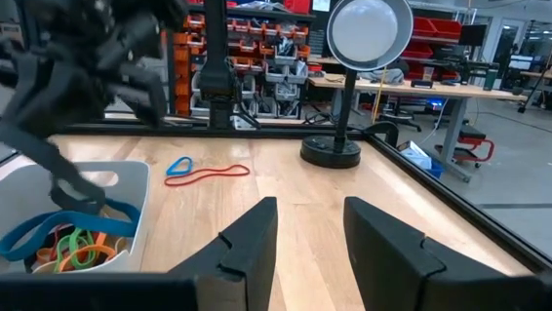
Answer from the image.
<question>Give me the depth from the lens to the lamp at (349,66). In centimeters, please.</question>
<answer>50.2 cm</answer>
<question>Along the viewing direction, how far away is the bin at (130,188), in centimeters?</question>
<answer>36.0 cm</answer>
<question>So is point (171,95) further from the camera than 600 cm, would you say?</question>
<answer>no</answer>
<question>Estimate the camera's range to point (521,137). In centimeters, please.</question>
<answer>389.5 cm</answer>
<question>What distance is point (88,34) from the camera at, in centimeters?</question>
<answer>28.1 cm</answer>
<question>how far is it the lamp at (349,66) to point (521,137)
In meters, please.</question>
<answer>4.486 m</answer>
